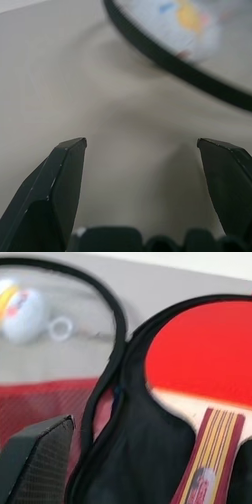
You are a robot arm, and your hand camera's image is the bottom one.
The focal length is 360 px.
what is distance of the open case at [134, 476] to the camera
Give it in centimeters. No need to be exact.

Approximately 21 cm.

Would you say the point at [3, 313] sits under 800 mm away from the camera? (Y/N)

Y.

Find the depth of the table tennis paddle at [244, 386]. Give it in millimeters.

Approximately 260 mm.

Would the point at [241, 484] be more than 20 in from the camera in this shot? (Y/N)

N.

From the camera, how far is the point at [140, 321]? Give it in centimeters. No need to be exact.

Approximately 37 cm.

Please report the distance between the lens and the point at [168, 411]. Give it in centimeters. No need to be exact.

Approximately 25 cm.

